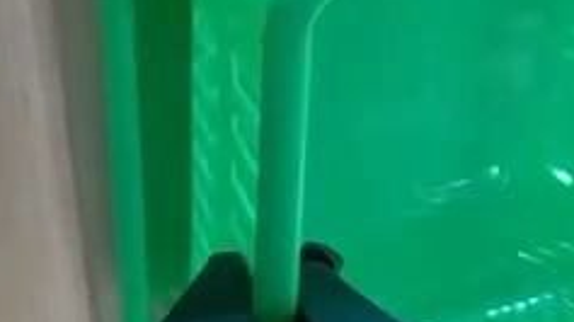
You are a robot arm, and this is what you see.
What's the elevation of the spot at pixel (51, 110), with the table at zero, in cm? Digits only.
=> 0.0
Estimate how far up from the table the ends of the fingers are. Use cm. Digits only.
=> 23.7
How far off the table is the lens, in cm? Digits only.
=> 32.5
